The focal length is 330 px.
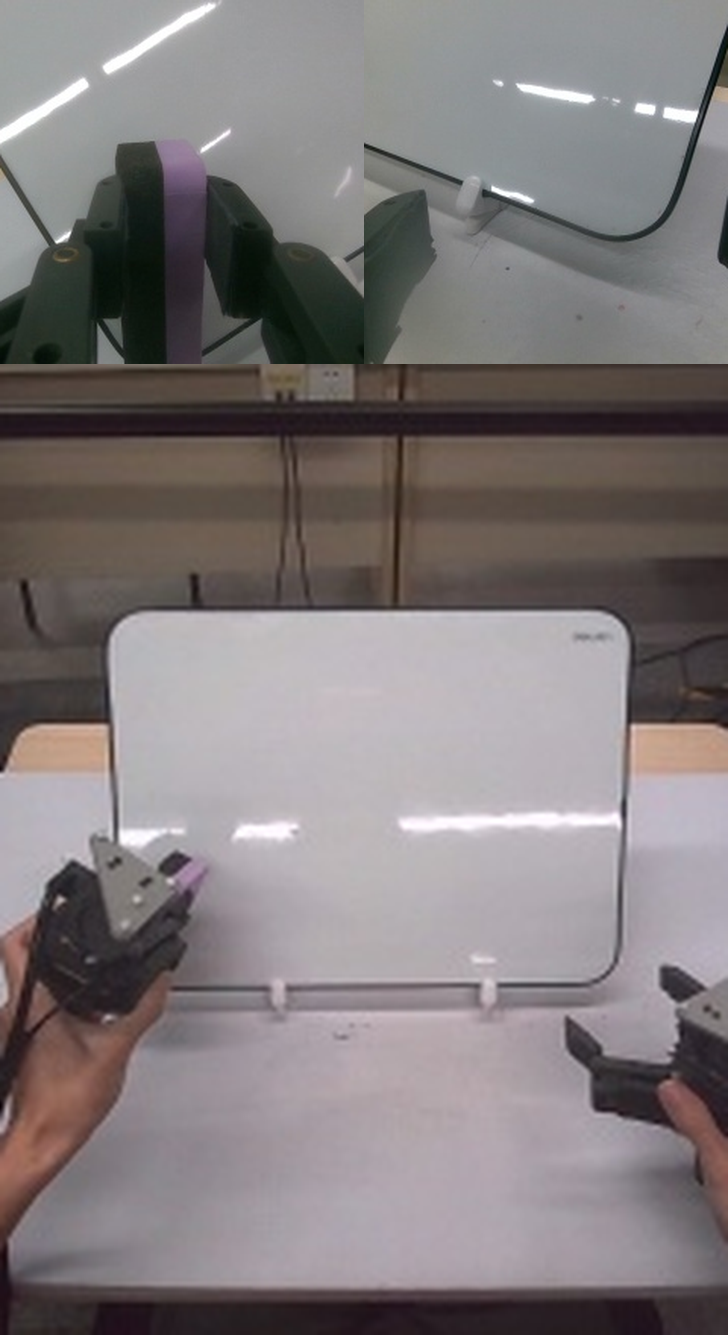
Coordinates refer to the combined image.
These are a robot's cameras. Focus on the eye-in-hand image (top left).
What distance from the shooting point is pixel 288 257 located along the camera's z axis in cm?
7.5

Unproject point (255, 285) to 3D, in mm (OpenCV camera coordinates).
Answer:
(17, 25, 81)

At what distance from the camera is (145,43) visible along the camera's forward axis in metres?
0.16

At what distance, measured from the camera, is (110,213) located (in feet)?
0.27

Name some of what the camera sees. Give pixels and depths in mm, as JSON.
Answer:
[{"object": "eraser", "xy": [169, 251], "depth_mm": 100}]

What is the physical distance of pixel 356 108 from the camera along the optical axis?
0.19 meters

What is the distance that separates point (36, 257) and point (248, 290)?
24.2 cm

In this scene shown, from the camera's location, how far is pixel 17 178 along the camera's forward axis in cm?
15.2

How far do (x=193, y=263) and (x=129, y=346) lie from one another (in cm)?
3.4

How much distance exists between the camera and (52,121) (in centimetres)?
15.4

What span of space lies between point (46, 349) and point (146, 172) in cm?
5.7

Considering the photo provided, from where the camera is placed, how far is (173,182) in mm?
97

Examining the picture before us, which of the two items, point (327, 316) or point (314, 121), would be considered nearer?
point (327, 316)

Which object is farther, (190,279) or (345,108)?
(345,108)

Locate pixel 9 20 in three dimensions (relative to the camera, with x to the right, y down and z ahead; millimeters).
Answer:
(-83, -78, 148)

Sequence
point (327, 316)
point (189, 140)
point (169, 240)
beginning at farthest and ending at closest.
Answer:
1. point (189, 140)
2. point (169, 240)
3. point (327, 316)

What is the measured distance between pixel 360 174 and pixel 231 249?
5.64 inches

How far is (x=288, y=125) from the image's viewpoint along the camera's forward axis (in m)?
0.18
